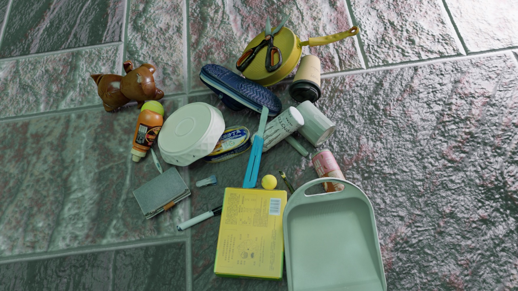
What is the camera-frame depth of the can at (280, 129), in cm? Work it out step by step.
Edge pixels: (262, 149), (303, 119)
True span across the line of sight ≈ 13.5 cm
Span in pixels = √((303 - 262)² + (149 - 119)²) = 51 px
Focal length ≈ 370 px
Depth = focal length · true span / span in pixels = 370 · 13.5 / 51 = 97.9 cm
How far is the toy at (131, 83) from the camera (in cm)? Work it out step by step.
Edge pixels: (97, 92), (155, 69)
True span across the line of sight ≈ 18.6 cm
Span in pixels = √((155 - 97)² + (92 - 69)²) = 62 px
Depth = focal length · true span / span in pixels = 370 · 18.6 / 62 = 111.0 cm
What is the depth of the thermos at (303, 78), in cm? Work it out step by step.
Edge pixels: (304, 55), (304, 101)
True span across the line of sight ≈ 13.3 cm
Span in pixels = 101 - 55 = 46 px
Depth = focal length · true span / span in pixels = 370 · 13.3 / 46 = 107.0 cm
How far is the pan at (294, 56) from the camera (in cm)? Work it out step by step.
Edge pixels: (261, 85), (357, 26)
True span across the line of sight ≈ 32.7 cm
Span in pixels = √((357 - 261)² + (85 - 26)²) = 113 px
Depth = focal length · true span / span in pixels = 370 · 32.7 / 113 = 107.1 cm
